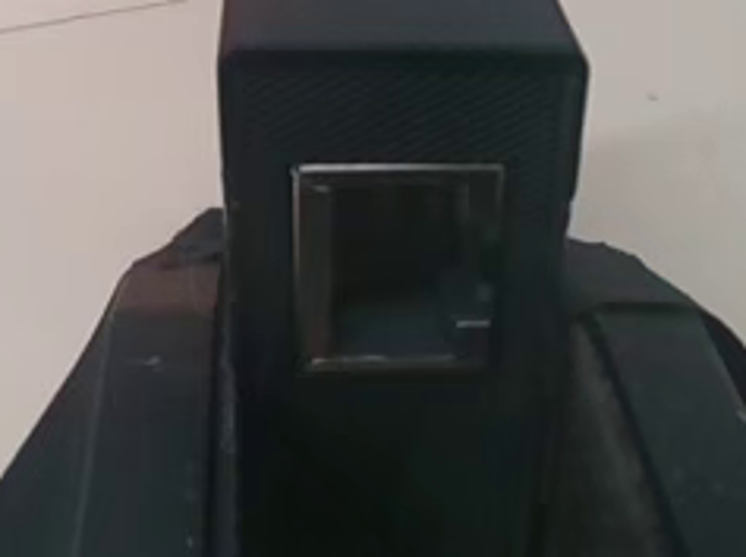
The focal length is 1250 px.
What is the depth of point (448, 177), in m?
0.070
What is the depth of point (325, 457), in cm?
7.8
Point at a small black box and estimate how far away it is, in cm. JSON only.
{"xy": [391, 184], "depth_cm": 7.1}
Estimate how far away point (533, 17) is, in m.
0.071
